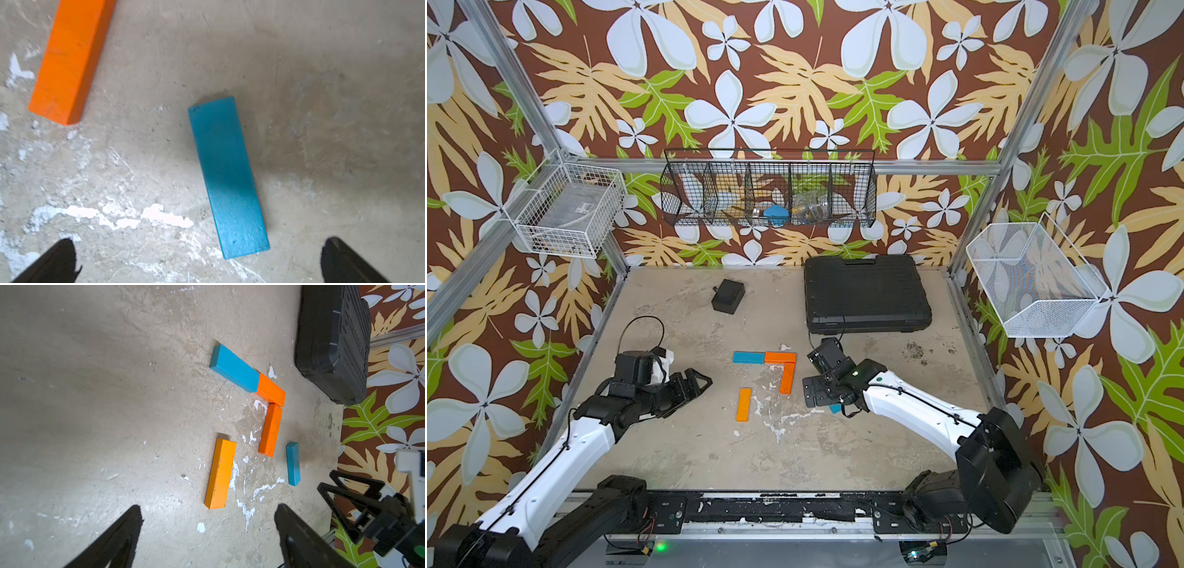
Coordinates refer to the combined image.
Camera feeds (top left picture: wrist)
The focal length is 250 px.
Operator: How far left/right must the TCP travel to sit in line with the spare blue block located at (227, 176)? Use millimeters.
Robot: right by 17
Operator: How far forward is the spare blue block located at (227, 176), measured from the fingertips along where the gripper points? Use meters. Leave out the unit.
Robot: 0.058
